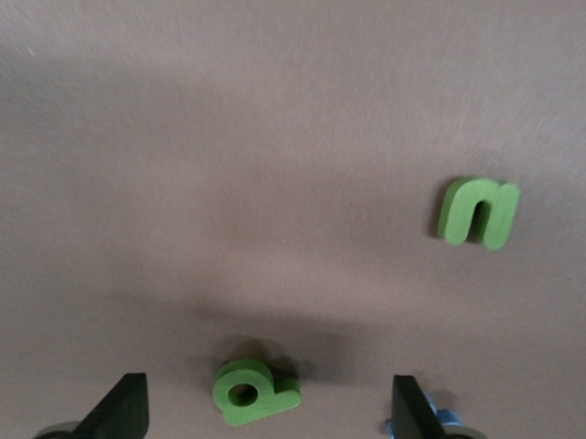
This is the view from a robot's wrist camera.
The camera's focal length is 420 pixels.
(1) Can you tell how far the surface at column 25, row 411 is from the camera in metres? Reply in plain English.
Solution: 0.169 m, roughly.
(2) how far away is the surface at column 277, row 416 from the camera in this shot
In metres, please. Reply in plain English.
Solution: Its depth is about 0.172 m.
(3) Judging by depth only, is the surface at column 74, row 334 nearer to the viewer than the surface at column 247, row 53? Answer yes or no.
Solution: No
(4) Give the depth of the surface at column 513, row 122 relative to the camera. In metres, please. Reply in plain English.
Solution: About 0.146 m.
